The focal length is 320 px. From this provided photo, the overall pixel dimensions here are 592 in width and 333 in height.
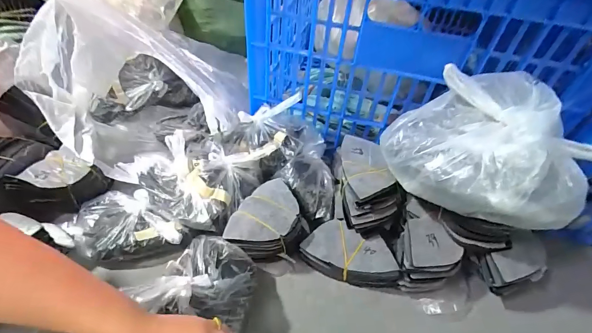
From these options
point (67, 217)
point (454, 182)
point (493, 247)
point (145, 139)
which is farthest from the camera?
point (145, 139)

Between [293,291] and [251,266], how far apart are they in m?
0.087

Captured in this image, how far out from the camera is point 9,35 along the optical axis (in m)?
0.774

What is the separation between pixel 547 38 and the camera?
0.486 meters

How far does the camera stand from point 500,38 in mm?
500

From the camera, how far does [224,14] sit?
0.946 meters

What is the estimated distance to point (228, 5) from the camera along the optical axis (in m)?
0.937

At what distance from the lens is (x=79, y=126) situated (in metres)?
0.654

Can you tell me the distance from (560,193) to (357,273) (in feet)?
1.014

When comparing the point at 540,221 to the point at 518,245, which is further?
the point at 518,245

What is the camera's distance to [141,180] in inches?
24.32

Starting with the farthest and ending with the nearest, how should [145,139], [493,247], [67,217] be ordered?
[145,139]
[67,217]
[493,247]

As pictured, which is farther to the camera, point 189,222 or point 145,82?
point 145,82

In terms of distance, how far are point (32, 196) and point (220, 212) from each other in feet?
1.136

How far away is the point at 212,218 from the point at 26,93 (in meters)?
0.440

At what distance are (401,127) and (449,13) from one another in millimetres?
178

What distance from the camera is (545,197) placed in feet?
1.464

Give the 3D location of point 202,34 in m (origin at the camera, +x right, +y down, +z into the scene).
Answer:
(-0.273, -0.382, 0.931)

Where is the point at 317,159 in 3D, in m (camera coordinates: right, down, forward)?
(0.044, -0.014, 0.683)

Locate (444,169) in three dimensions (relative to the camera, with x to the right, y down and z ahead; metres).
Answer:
(0.216, 0.005, 0.477)

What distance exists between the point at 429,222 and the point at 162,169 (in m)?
0.519

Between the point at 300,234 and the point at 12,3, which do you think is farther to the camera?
the point at 12,3

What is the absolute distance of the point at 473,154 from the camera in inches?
18.49
